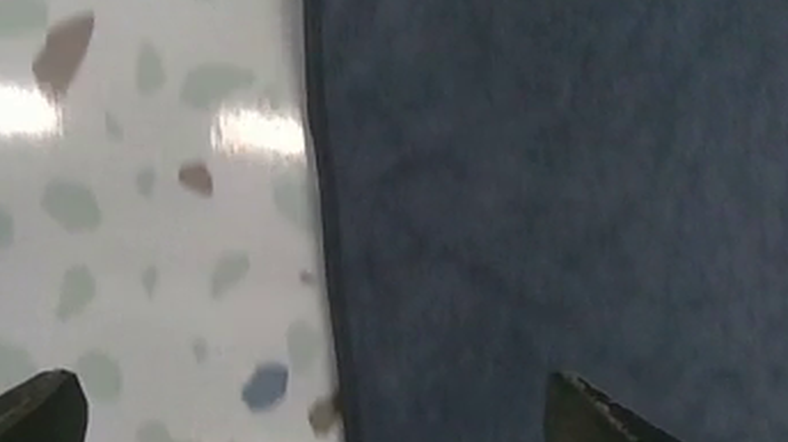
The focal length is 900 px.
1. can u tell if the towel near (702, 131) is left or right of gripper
right
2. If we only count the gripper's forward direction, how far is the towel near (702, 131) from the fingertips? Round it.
14 cm
